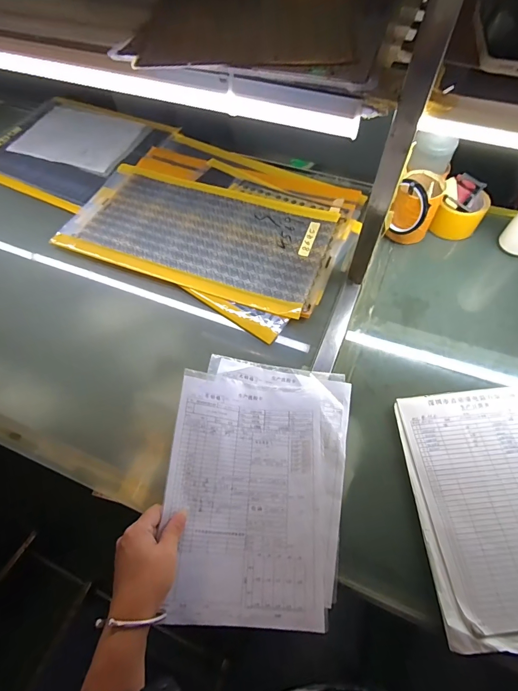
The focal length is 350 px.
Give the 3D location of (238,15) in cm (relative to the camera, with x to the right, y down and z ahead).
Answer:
(-8.3, -133.5, 147.8)

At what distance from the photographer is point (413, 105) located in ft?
1.32

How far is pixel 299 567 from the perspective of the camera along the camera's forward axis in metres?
0.42

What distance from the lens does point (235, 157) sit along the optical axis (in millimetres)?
846

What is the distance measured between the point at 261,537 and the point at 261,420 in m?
0.16

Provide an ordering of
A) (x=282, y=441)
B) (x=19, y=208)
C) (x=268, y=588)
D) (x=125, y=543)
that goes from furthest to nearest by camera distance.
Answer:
(x=19, y=208)
(x=282, y=441)
(x=268, y=588)
(x=125, y=543)

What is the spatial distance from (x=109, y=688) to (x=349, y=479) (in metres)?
0.34

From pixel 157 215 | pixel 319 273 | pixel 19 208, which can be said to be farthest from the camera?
pixel 19 208

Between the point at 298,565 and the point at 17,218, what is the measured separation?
116.4 cm

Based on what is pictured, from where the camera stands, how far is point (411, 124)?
1.367 feet

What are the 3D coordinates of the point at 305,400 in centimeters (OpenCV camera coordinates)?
(7.2, 8.5, 53.1)

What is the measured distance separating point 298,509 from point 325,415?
0.14 meters

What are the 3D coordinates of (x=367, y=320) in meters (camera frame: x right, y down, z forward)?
(0.195, -0.044, 0.629)

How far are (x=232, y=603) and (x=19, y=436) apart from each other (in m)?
0.39

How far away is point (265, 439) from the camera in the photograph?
0.50 m

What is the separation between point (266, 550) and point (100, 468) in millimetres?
272

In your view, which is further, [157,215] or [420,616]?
[157,215]

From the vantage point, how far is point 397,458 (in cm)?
49.1

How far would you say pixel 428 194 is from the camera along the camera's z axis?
61.7cm

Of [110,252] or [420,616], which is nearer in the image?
[420,616]

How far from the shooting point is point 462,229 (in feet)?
2.32

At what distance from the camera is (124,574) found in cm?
34.3
